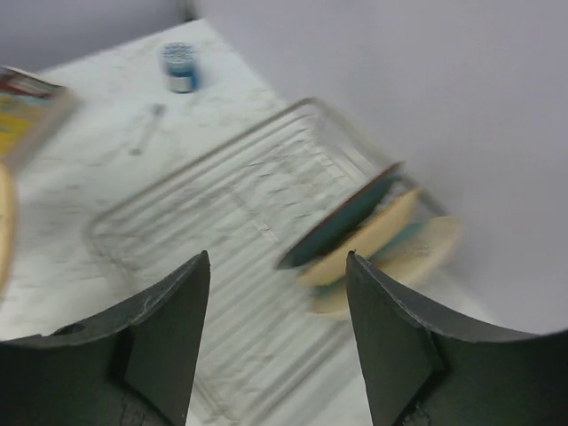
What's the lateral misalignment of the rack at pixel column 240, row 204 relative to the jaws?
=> Probably 6.6 centimeters left.
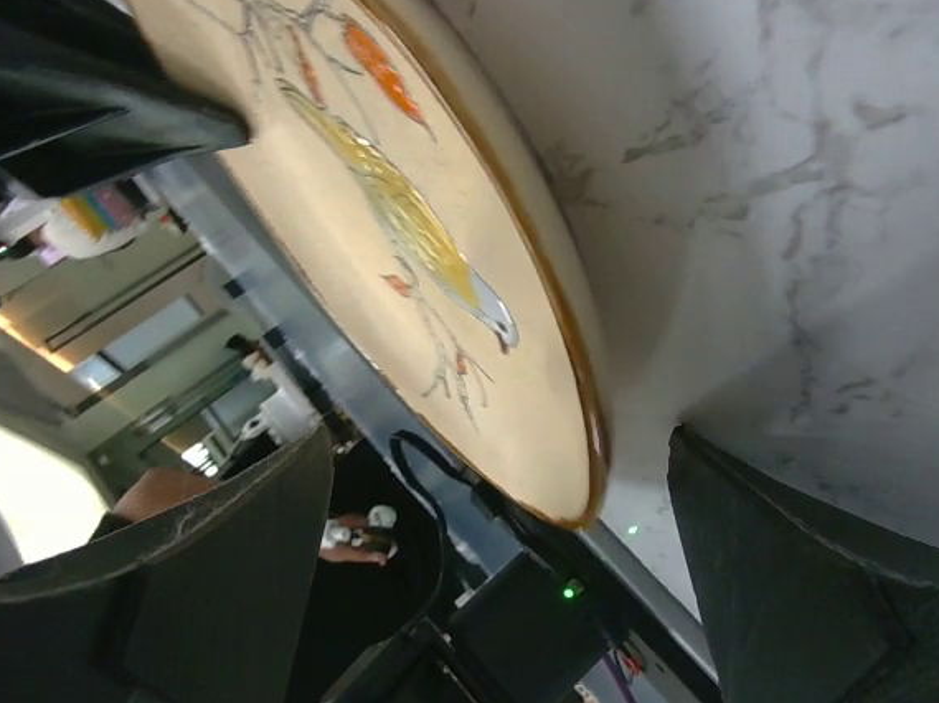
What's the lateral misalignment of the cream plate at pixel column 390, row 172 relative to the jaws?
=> Probably 2.7 centimeters left.
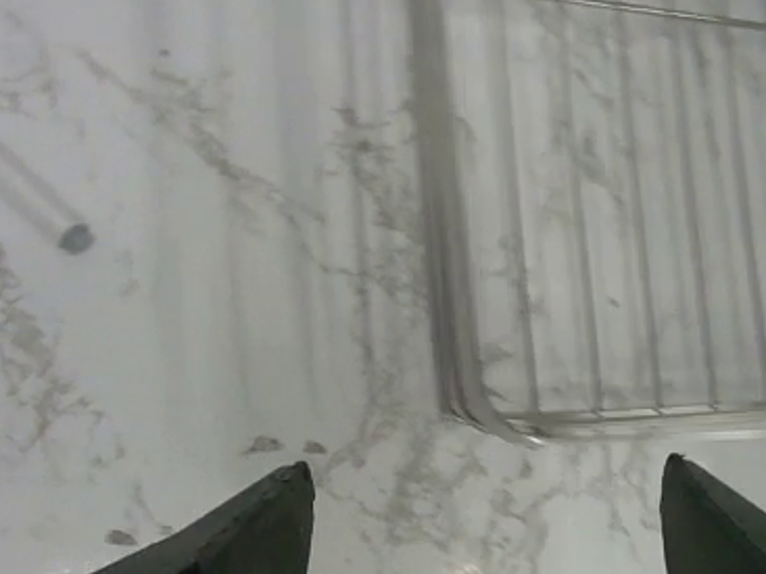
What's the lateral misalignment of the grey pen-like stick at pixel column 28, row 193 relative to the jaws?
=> Probably 17.8 centimeters left.
